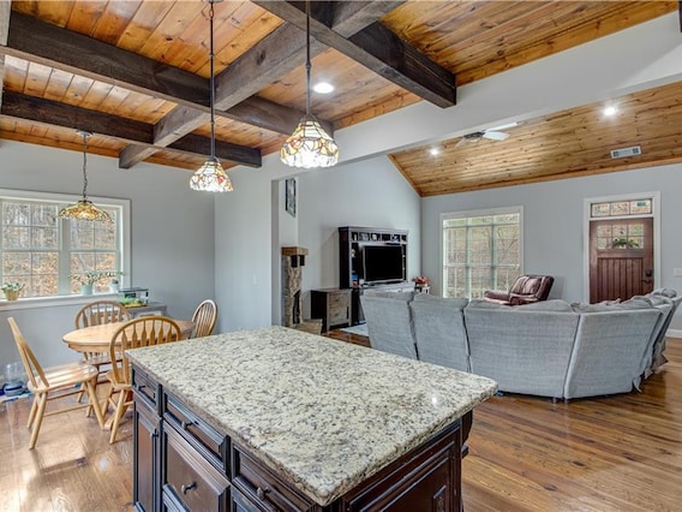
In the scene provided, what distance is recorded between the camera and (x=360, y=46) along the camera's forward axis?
7.05ft

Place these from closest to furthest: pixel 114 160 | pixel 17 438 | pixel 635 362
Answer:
pixel 17 438
pixel 635 362
pixel 114 160

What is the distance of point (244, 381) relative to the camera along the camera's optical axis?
4.83 ft

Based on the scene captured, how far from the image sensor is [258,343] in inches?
83.5

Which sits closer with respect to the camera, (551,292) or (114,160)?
(114,160)

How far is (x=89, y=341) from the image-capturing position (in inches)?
114

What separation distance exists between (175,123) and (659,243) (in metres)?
7.30

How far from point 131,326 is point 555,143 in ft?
22.1

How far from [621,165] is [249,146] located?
6225mm

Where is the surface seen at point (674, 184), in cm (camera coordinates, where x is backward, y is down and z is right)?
(-586, -114, 532)

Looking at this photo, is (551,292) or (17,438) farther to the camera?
(551,292)

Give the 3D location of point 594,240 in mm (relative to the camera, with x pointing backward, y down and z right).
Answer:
(-6679, -273, 4629)

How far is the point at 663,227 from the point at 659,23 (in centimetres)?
510

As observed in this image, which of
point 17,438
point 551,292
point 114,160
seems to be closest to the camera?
point 17,438

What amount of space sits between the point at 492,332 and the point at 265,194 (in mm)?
3278

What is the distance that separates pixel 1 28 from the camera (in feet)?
6.09

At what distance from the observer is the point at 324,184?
6.90 m

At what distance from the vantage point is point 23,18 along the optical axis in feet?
6.77

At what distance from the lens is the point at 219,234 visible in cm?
583

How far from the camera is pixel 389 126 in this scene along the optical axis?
3.51 m

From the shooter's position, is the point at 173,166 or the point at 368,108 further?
the point at 173,166

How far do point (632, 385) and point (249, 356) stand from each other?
3.85 m

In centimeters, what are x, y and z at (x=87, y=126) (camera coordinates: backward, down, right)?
(-346, -124, -244)
